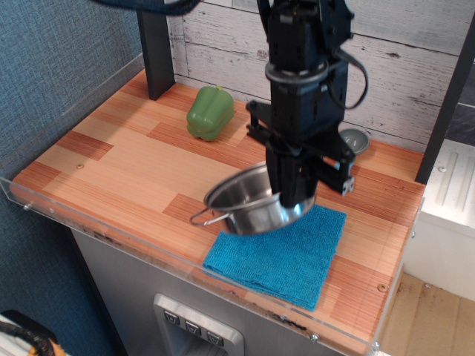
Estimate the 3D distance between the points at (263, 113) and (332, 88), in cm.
5.6
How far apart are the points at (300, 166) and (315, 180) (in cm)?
3.6
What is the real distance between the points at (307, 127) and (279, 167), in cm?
4.6
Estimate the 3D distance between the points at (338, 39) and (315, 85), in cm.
3.1
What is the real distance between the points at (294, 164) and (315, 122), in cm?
3.2
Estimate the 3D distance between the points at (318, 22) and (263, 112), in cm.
8.6
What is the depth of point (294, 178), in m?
0.317
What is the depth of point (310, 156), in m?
0.309
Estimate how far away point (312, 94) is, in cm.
28.7
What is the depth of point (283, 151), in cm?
32.8
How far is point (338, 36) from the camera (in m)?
0.272
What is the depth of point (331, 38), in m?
0.264
